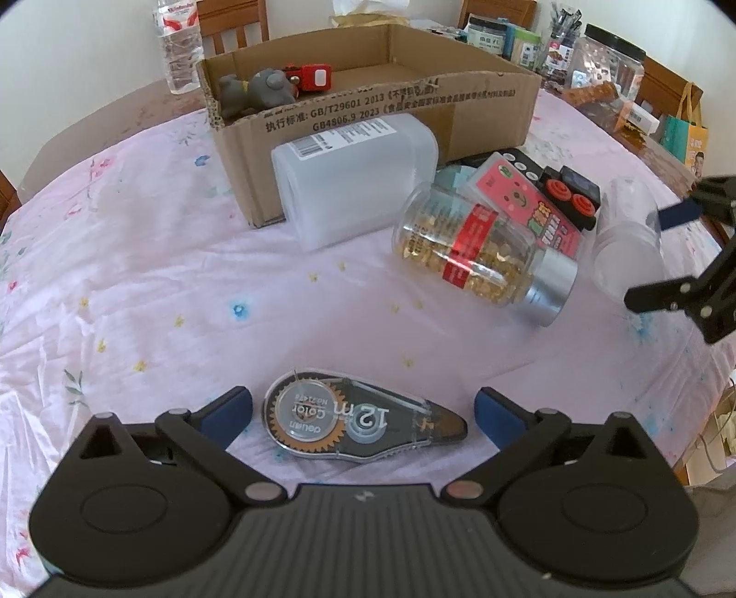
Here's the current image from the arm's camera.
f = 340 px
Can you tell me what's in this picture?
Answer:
A black gripper reaches toward a correction-tape dispenser on a table with a pale pink floral cloth, with a cardboard box, a tipped-over jar and other small items behind it.
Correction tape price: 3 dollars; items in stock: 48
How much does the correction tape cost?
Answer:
The correction tape costs 3 dollars.
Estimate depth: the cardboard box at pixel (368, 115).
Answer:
7.1 inches.
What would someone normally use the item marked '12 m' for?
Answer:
Covering up writing mistakes
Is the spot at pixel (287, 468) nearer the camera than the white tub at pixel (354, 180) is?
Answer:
Yes.
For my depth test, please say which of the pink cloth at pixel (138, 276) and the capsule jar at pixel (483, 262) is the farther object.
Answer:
The pink cloth.
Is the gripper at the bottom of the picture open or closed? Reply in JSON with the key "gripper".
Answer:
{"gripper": "open"}
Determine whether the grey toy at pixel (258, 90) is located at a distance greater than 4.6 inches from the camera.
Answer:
Yes.
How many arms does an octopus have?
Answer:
An octopus has eight arms.
